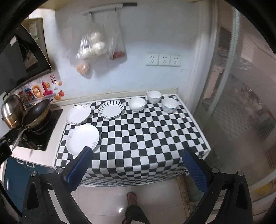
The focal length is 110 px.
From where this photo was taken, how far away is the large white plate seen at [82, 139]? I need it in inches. 23.0
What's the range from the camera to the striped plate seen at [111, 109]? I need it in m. 0.778
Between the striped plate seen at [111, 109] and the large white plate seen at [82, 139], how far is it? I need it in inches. 12.1
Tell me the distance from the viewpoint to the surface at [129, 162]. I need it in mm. 504
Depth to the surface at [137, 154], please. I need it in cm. 53.8
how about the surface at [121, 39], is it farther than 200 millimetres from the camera yep
